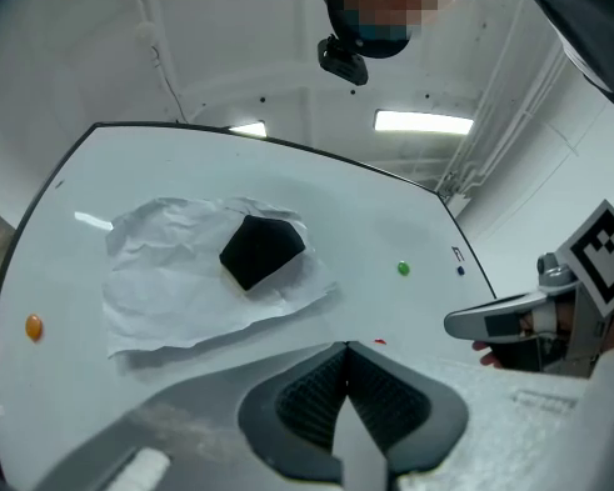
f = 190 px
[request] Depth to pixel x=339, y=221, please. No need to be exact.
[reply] 376 mm.
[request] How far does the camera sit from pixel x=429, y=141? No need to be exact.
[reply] 2326 mm.
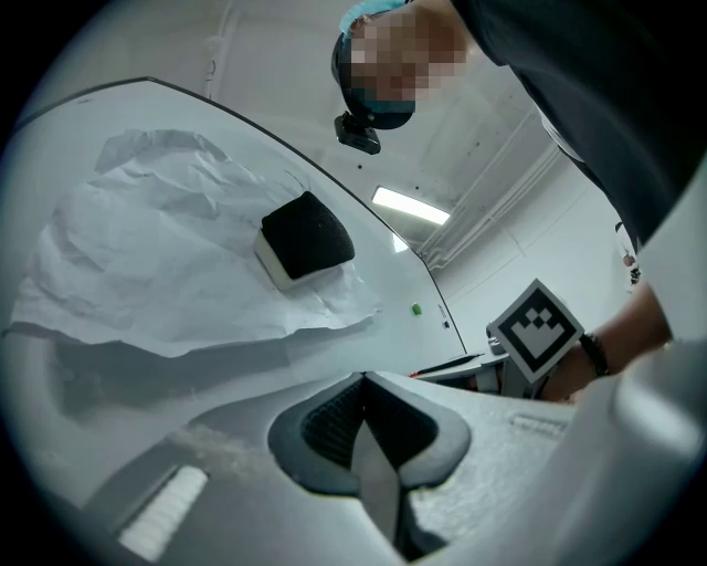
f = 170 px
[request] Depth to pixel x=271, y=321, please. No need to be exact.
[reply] 103 mm.
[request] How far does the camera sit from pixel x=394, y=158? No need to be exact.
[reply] 2046 mm.
